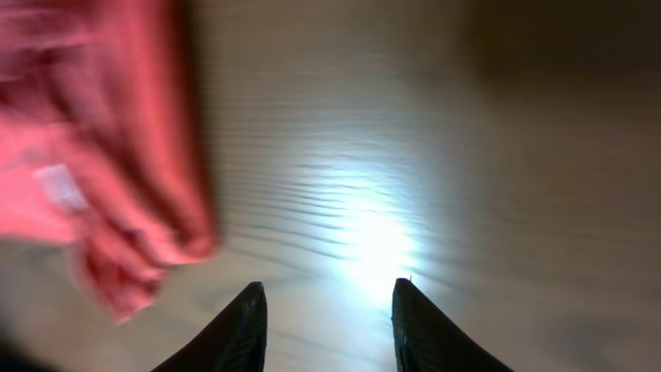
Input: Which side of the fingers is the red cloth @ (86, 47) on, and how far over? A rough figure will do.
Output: 5in left
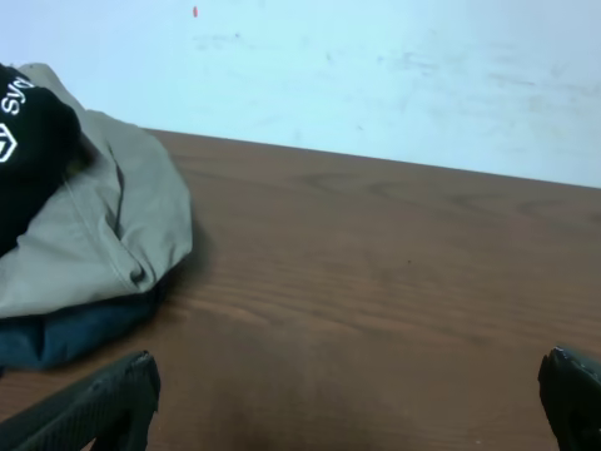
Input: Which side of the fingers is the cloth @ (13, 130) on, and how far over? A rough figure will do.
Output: 7in left
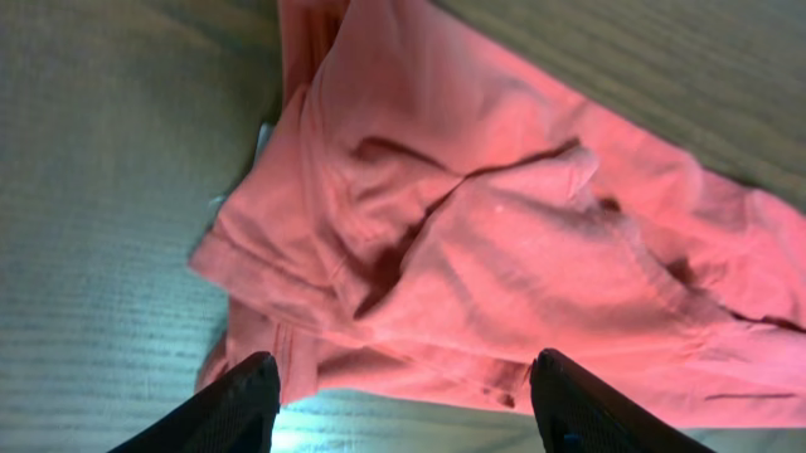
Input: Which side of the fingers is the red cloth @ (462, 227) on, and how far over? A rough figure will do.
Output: 1in right
